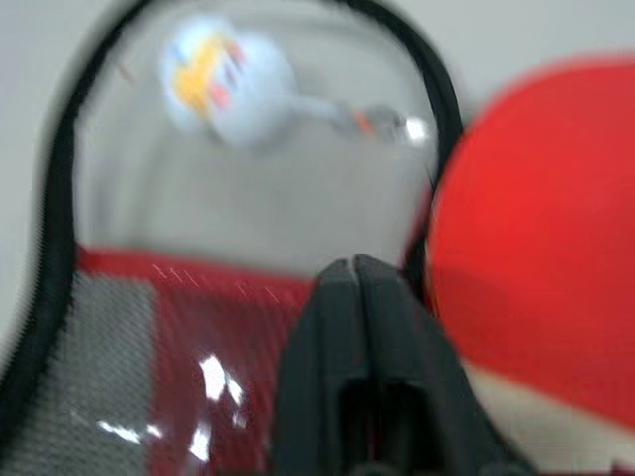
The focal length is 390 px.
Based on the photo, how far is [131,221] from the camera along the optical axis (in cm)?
16.3

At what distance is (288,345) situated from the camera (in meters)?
0.07

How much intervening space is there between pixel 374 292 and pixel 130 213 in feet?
0.42

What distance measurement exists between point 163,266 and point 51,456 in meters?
0.07

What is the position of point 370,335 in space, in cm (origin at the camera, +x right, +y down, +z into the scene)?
(1.0, 1.6, 6.5)

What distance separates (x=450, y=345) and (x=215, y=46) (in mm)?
144

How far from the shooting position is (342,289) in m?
0.08

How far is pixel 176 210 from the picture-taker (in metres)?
0.16

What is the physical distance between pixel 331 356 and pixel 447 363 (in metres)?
0.02

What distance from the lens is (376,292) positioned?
73 mm

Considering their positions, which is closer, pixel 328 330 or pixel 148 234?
pixel 328 330

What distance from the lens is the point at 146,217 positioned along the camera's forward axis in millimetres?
163

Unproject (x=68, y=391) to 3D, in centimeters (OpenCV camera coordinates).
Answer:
(-8.2, 5.2, 13.0)

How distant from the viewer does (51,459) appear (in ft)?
0.41

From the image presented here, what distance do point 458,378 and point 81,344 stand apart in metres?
0.13

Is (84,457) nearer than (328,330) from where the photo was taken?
No

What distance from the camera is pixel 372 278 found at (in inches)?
3.03

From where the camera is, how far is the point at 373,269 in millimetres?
82

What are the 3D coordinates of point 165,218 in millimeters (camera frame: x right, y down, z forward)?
(-61, -8, 162)
